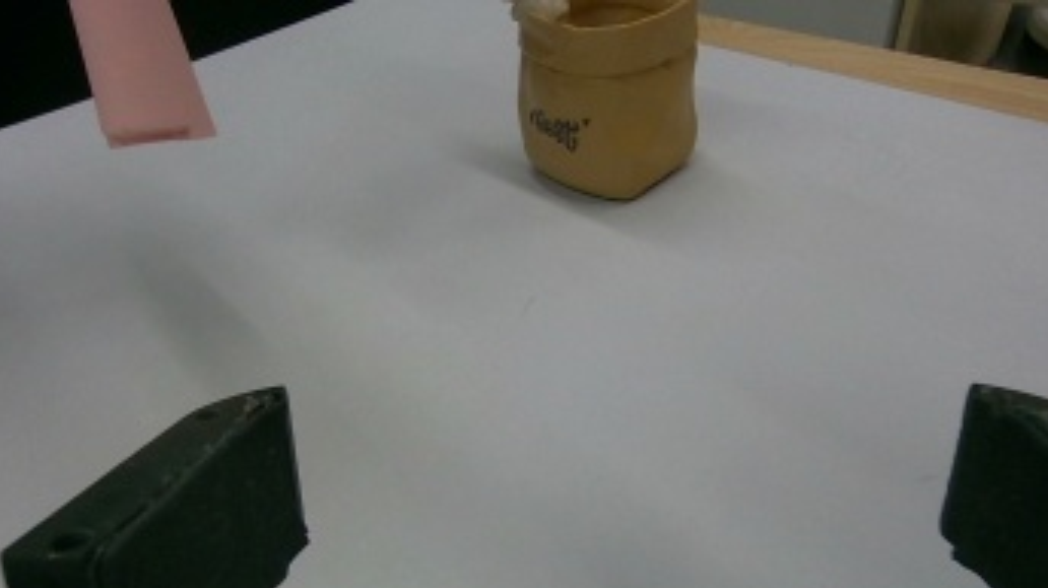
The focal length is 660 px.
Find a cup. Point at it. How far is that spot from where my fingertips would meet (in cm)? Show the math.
Where the fingertips would meet: pixel (611, 403), depth ≈ 11.2 cm
Cup: pixel (607, 92), depth ≈ 26.8 cm
Forward = object depth - fingertip depth = 26.8 - 11.2 = 15.6 cm
Right of the fingertips ≈ 1.1 cm
Down from the fingertips ≈ -11.7 cm
Distance = √(forward² + right² + down²) = √(15.6² + 1.1² + (-11.7)²) = 19.5 cm
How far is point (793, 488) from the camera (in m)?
0.19
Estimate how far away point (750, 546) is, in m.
0.17
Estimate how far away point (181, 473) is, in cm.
6.8
